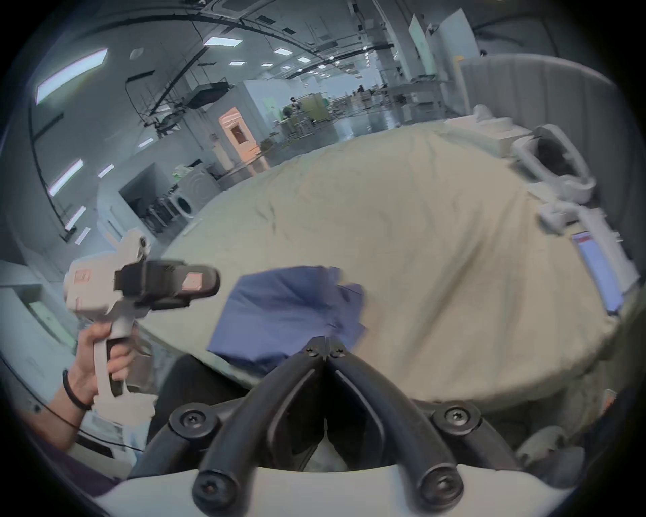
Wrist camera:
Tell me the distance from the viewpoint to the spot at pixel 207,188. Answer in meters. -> 2.47 meters
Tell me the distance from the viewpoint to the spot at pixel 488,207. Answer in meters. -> 0.26 meters
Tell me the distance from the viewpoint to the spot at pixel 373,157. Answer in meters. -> 0.61 meters
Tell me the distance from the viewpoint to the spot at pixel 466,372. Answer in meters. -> 0.14 meters
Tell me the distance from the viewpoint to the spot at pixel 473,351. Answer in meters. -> 0.15 meters
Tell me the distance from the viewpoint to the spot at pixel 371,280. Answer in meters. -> 0.27 meters
